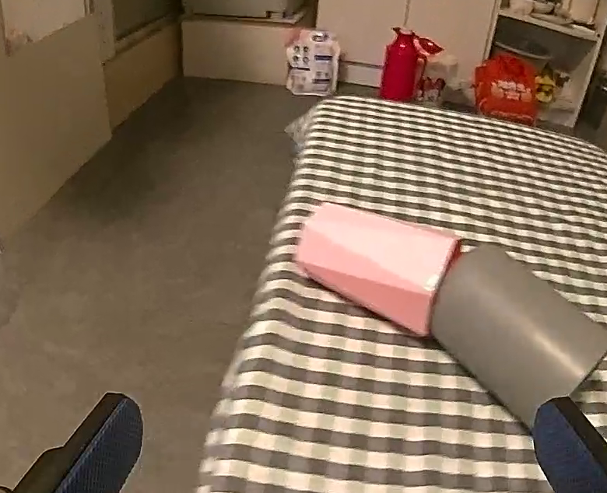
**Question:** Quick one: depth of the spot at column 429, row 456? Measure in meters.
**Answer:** About 0.232 m.

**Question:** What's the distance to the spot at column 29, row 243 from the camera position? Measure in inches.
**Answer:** About 43.2 in.

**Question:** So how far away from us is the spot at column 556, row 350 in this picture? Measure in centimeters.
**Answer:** About 21.4 cm.

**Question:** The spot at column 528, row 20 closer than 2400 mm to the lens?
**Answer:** Yes.

